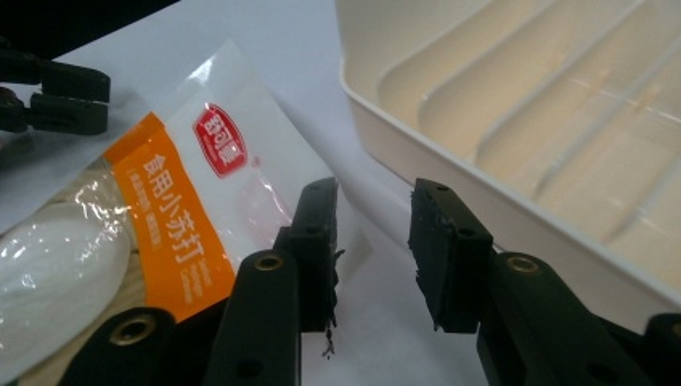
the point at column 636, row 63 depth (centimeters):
18.9
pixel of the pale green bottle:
No pale green bottle visible.
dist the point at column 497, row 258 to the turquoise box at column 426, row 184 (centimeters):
Can't see any turquoise box.
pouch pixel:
column 172, row 197
